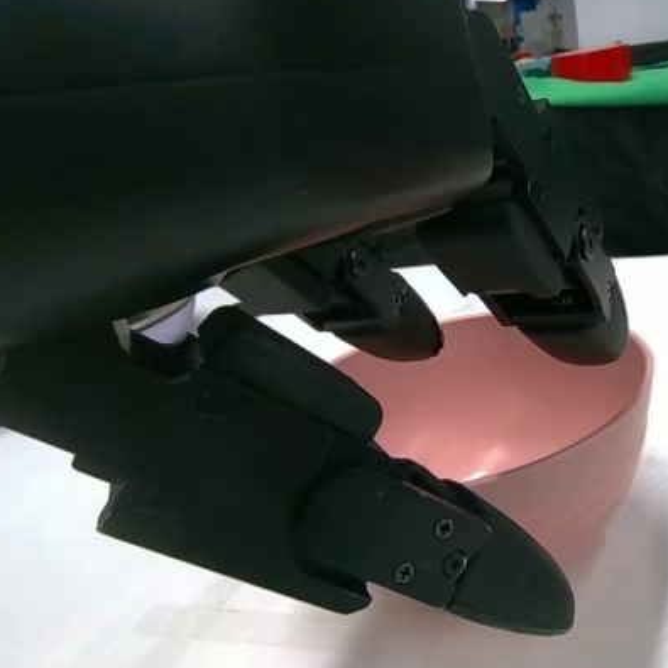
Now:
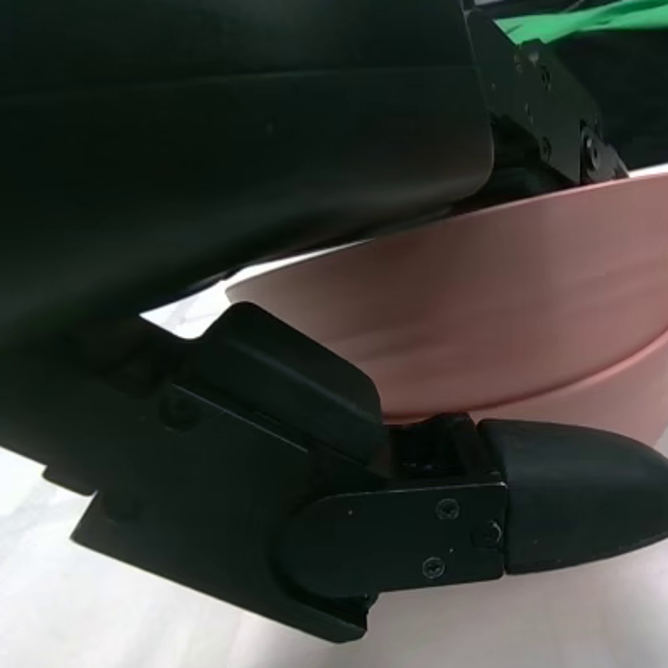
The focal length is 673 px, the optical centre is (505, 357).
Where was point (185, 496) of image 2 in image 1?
on the gripper
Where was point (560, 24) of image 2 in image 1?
out of view
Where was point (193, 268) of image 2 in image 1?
on the gripper
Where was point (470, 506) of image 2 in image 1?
on the gripper
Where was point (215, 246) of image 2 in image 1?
on the gripper
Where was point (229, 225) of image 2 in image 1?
on the gripper
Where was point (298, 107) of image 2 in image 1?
on the gripper
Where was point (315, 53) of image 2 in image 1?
on the gripper
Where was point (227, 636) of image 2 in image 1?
out of view
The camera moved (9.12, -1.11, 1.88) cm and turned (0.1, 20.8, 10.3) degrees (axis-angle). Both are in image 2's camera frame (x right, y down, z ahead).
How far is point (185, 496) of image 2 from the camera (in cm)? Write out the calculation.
Match in image 1: it moves with the camera, so can't triangulate
Estimated depth ≈ 8.2 cm
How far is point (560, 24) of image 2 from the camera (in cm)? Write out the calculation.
Match in image 1: out of view, so can't triangulate
Estimated depth ≈ 80.0 cm
